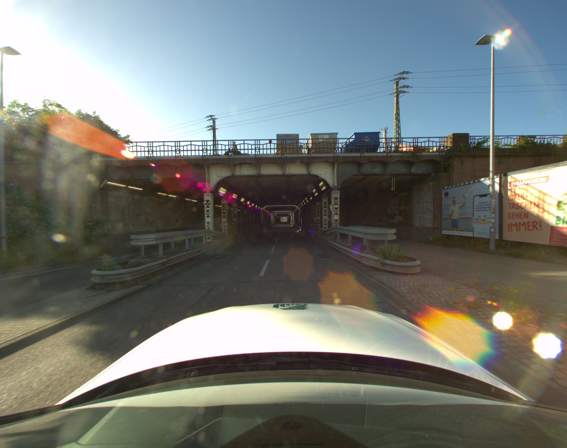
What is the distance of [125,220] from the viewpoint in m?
14.4

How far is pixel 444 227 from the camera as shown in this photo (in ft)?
40.4

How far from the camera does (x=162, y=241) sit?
23.6 ft

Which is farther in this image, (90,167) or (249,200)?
(249,200)

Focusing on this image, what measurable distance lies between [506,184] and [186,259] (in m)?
13.4

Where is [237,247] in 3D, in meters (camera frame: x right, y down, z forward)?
(-3.66, 1.75, 15.37)

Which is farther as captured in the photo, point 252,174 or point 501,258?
point 252,174

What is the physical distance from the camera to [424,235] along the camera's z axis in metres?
13.9

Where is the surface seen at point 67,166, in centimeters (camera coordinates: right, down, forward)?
(-1263, -321, 1220)

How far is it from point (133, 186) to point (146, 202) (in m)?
2.33

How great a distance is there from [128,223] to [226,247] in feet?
23.2

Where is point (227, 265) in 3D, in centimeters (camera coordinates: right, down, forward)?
(-241, 171, 852)

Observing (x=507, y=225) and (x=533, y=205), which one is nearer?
(x=533, y=205)

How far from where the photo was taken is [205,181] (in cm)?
1301

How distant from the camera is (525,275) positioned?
5224 millimetres

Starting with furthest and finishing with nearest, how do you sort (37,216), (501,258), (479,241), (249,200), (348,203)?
(348,203) → (249,200) → (37,216) → (479,241) → (501,258)

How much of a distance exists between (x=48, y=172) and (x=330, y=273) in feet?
54.7

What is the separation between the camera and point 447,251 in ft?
31.1

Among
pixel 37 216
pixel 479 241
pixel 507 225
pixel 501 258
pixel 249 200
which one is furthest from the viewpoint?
pixel 249 200

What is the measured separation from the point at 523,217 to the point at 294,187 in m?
13.6

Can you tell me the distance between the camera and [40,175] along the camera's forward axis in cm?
1223

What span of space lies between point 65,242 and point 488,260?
1811 centimetres

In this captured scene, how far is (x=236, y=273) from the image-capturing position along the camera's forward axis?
271 inches
